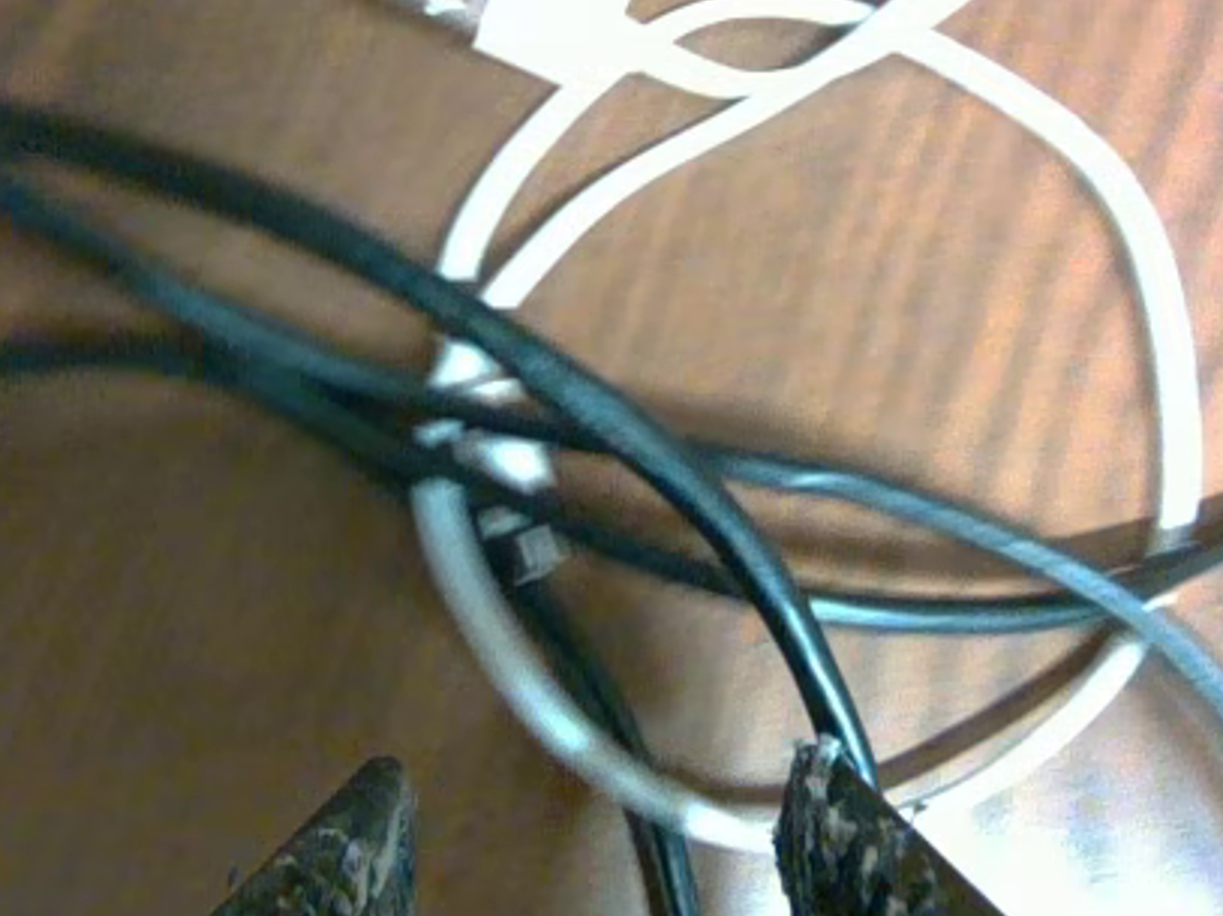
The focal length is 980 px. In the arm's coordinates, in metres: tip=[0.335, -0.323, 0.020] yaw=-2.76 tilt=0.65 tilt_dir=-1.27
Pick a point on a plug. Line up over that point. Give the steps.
Plug: pixel (545, 19)
Spot straight below the gripper: (566, 833)
Gap right in the image ≈ -0.005 m
Gap up in the image ≈ 0.110 m
Image right, in the arm's axes = (cos(yaw), sin(yaw)) = (cos(-2.76), sin(-2.76)) = (-0.928, -0.372)
Image up, in the arm's axes = (-sin(yaw), cos(yaw)) = (0.372, -0.928)
Move = gap right × image right + gap up × image up = -0.005 × (-0.928, -0.372) + 0.110 × (0.372, -0.928) = (0.046, -0.100) m
Goal = tip + move = (0.335, -0.323) + (0.046, -0.100) = (0.381, -0.423) m
Length of the move = √(0.046² + (-0.100)²) = 0.110 m
Lined up already (within 0.02 m)? 0.110 ≥ 0.02, so no
